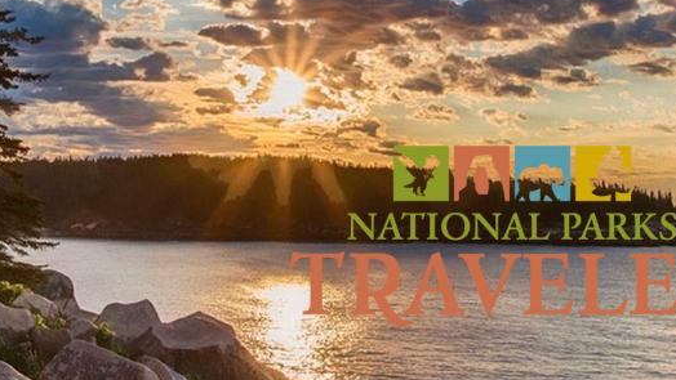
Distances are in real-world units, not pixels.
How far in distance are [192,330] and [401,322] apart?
51.8m

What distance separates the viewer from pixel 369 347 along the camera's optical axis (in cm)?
6529

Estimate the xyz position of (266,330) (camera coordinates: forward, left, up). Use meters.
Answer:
(72.93, 5.68, -11.09)

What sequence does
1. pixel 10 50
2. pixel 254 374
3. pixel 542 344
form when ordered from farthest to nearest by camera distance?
1. pixel 542 344
2. pixel 10 50
3. pixel 254 374

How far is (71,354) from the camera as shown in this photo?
21.4 meters

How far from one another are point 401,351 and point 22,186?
31157 millimetres

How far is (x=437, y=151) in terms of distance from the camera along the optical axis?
6981cm

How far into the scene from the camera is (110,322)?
28574 mm

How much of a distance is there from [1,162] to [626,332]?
169 ft

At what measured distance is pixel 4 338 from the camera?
23155mm

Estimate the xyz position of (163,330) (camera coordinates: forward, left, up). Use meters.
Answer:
(28.00, 5.32, -4.27)

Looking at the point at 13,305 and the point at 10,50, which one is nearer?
the point at 13,305

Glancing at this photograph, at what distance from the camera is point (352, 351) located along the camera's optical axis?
208 feet

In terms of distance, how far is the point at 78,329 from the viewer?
84.7ft

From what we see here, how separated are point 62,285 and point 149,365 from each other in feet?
58.4

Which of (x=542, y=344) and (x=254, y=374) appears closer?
(x=254, y=374)

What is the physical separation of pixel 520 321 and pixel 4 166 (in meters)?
49.5

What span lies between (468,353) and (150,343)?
37749 millimetres

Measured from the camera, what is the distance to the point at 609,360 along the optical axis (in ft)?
198

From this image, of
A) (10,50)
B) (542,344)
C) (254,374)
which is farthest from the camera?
(542,344)

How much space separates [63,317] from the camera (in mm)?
28717

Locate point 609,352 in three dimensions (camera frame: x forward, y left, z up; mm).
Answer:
(63703, -18621, -11115)

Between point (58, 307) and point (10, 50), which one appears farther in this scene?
point (10, 50)
